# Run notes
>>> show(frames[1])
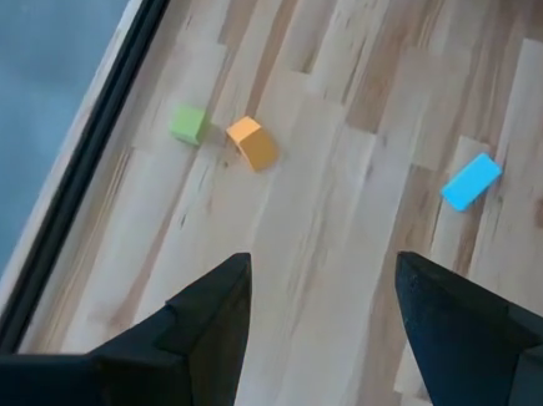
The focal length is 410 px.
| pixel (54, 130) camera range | 1356mm |
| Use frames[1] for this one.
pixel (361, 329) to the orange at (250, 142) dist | 219mm |
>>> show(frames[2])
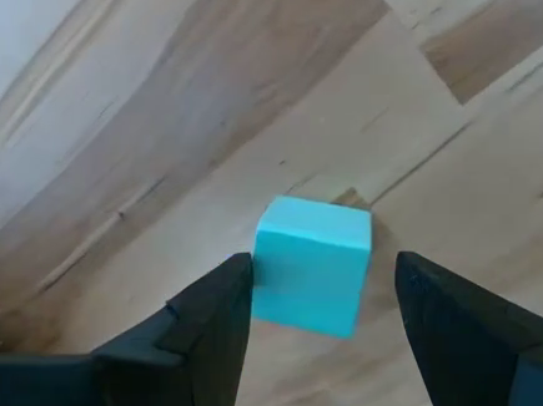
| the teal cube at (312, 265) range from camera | 106mm |
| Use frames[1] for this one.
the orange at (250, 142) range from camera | 414mm |
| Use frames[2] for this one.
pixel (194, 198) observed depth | 136mm |
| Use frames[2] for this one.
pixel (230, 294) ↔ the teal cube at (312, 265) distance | 31mm |
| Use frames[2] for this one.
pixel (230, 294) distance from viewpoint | 81mm |
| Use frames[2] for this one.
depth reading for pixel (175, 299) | 78mm |
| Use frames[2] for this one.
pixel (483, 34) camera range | 105mm |
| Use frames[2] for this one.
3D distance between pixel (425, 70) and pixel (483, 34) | 17mm |
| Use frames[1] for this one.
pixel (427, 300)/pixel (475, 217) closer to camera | Pixel (427, 300) |
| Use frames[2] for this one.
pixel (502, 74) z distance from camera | 107mm |
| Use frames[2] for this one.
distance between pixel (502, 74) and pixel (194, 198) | 100mm |
